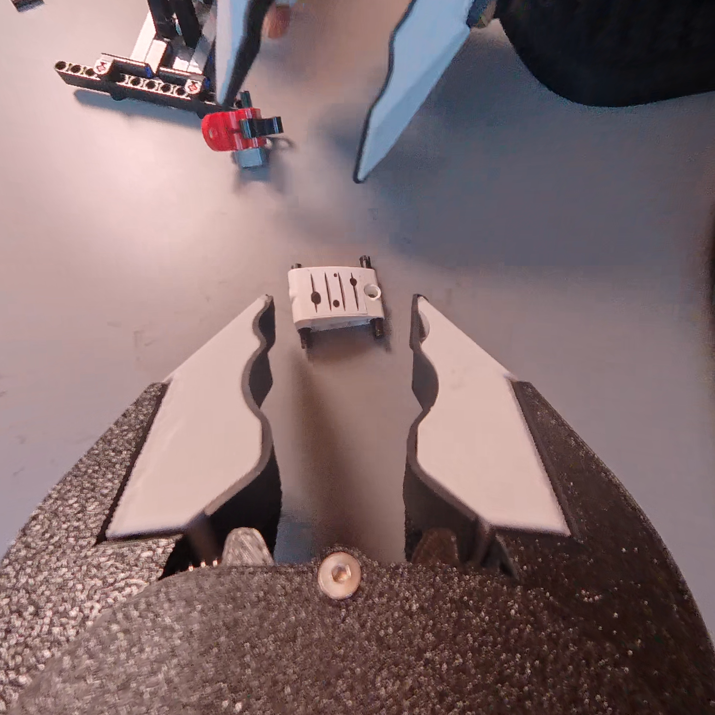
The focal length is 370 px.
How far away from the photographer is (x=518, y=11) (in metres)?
0.21

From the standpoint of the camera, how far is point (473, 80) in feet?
0.70

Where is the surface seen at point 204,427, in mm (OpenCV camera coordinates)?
(-33, 15, 81)

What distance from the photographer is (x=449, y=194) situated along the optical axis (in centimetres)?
19.1

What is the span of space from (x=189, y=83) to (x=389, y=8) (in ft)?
0.47

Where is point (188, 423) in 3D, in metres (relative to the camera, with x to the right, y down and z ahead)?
(-0.037, 0.014, 0.081)

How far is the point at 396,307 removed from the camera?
172mm

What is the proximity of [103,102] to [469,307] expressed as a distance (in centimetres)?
22.3

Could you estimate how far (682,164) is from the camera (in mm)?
206

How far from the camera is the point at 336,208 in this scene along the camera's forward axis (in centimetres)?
18.4

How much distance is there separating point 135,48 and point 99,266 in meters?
0.13

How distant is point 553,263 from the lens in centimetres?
18.3

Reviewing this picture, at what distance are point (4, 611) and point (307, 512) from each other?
0.331 ft

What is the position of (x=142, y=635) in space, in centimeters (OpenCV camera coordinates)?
(-2.7, 3.4, 4.7)

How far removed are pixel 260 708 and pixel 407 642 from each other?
1.8cm

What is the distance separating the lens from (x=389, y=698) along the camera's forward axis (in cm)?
4.4

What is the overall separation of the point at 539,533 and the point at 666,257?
7.65 inches

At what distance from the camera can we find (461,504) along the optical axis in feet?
0.22
